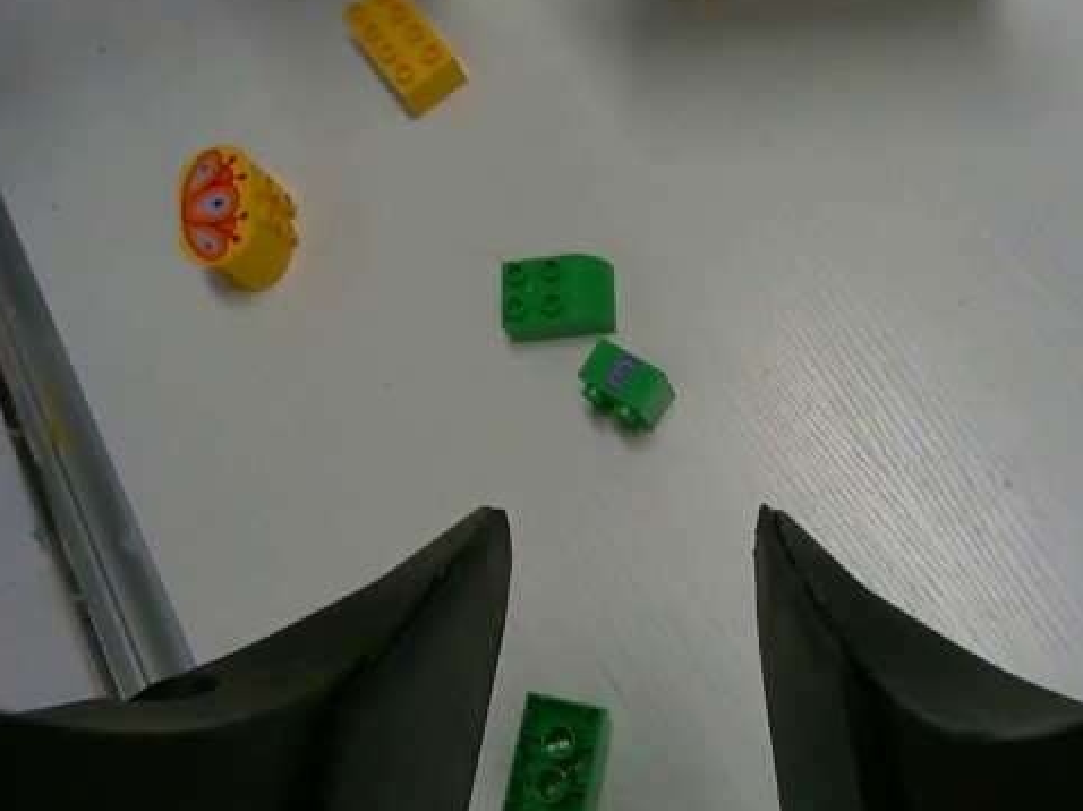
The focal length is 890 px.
**Question:** From the camera, how far is the small green brick at 556,295?
**Answer:** It's about 38.2cm away.

**Question:** I'm wondering whether the small green brick at 556,295 is less wide than 3cm. Answer yes or no.
**Answer:** No

